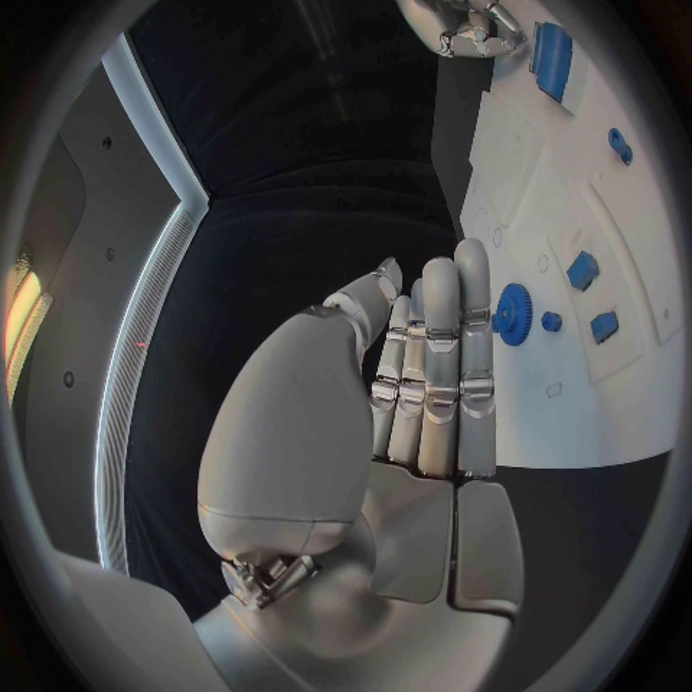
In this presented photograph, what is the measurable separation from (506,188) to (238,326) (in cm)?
89.8

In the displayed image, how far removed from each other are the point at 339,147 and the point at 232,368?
1.12m

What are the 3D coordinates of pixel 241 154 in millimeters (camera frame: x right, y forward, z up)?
(-771, 1029, 1102)

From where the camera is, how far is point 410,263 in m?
0.70

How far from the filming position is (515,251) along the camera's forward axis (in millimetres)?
180

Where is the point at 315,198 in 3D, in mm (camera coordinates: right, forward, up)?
(-176, 908, 619)

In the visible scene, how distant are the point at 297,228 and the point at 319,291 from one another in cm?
34.2

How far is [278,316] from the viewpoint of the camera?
28.72 inches

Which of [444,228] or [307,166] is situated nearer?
[444,228]

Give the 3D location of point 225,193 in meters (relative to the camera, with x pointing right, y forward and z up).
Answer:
(-0.958, 1.176, 0.951)

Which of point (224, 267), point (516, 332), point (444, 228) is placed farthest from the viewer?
point (224, 267)

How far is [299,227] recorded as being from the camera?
86.1 centimetres

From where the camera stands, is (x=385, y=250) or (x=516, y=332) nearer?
(x=516, y=332)

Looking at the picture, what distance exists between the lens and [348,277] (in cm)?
72.3

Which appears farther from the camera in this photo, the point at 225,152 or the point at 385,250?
the point at 225,152

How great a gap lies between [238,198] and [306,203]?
2.057 ft

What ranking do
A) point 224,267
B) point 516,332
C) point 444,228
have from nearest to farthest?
point 516,332 < point 444,228 < point 224,267

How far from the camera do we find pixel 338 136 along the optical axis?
2.956ft

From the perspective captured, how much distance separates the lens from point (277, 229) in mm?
886

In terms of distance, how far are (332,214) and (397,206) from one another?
0.30 metres

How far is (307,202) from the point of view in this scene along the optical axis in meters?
0.91

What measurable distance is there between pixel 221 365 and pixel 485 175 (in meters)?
0.94

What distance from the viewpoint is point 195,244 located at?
105.0 centimetres
